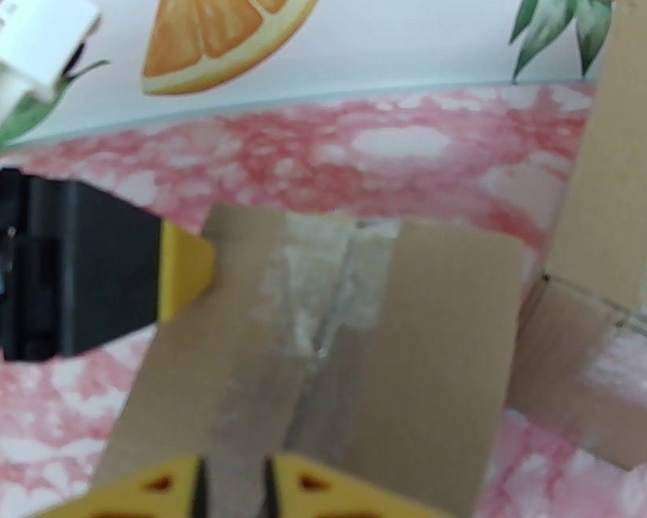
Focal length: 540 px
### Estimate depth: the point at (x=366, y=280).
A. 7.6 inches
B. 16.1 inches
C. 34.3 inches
A. 7.6 inches

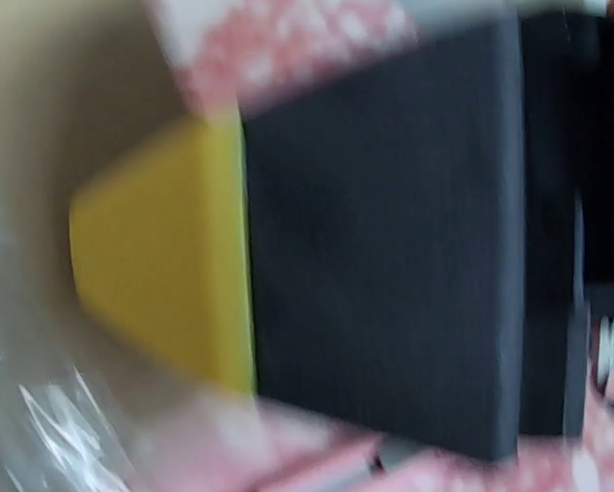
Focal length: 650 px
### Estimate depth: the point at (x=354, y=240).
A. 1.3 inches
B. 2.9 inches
B. 2.9 inches

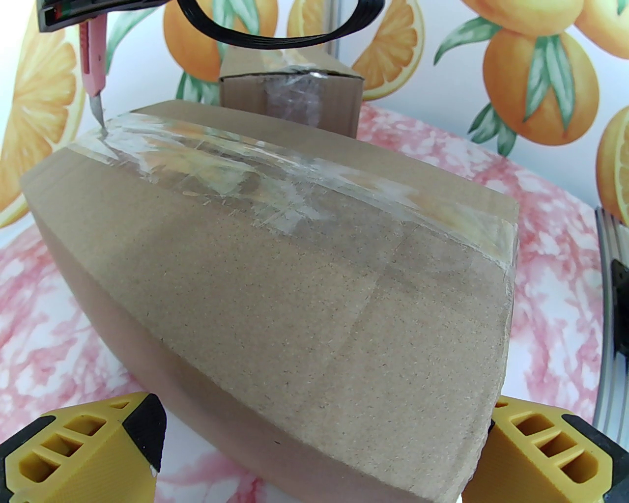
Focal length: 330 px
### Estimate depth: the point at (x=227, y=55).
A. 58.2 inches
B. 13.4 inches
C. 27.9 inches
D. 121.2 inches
B. 13.4 inches

